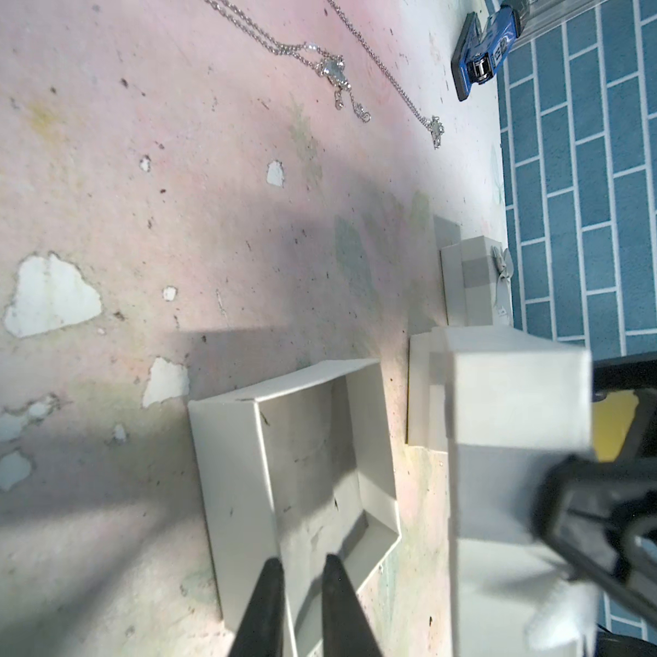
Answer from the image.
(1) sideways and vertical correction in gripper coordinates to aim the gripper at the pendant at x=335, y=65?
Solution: 1.7 cm right; 12.5 cm up
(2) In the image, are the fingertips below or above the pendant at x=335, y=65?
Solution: Below
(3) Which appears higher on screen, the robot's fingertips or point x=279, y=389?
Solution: Point x=279, y=389
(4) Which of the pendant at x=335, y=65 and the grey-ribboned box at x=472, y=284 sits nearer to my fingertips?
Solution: The pendant
